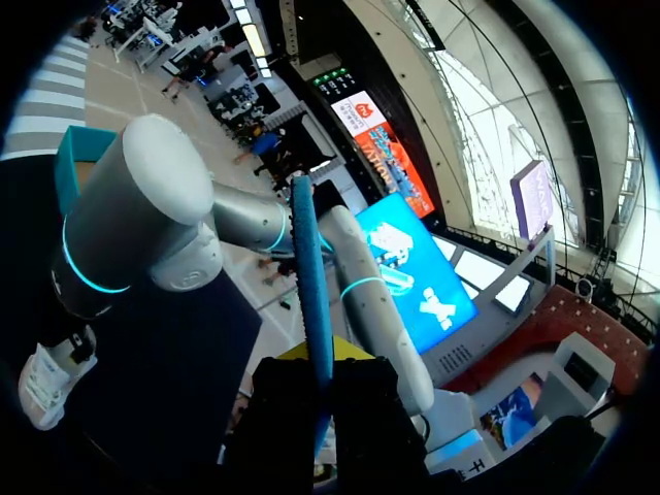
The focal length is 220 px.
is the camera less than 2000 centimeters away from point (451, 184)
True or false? true
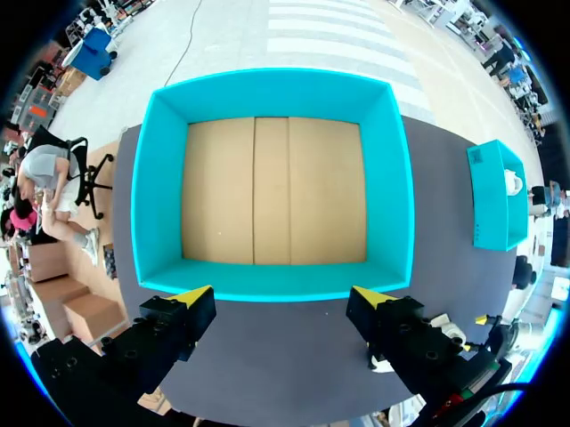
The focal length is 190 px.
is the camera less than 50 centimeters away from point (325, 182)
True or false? true
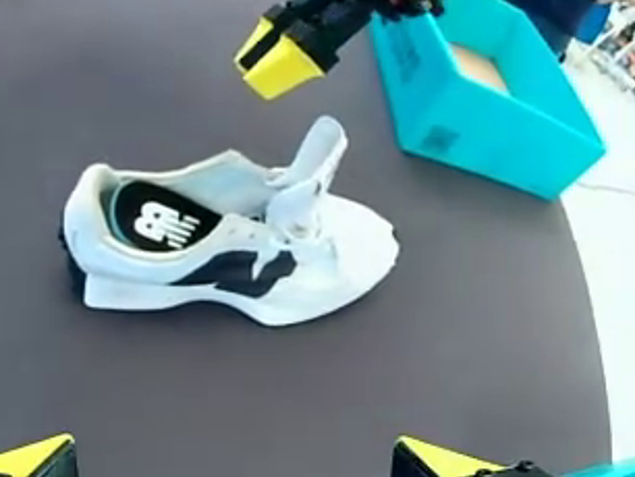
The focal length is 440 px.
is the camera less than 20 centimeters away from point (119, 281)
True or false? false
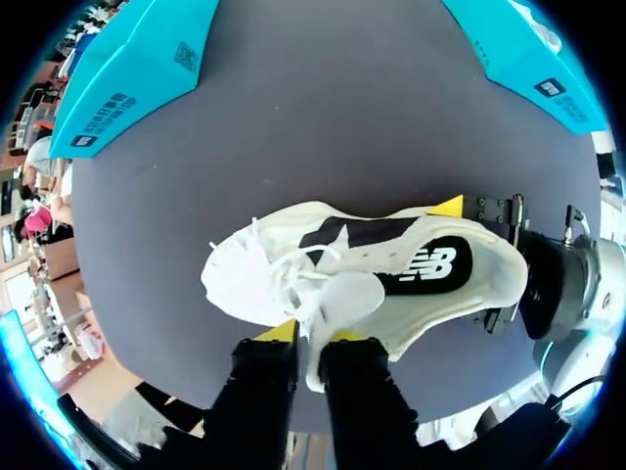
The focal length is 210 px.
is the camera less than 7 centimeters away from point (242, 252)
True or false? false
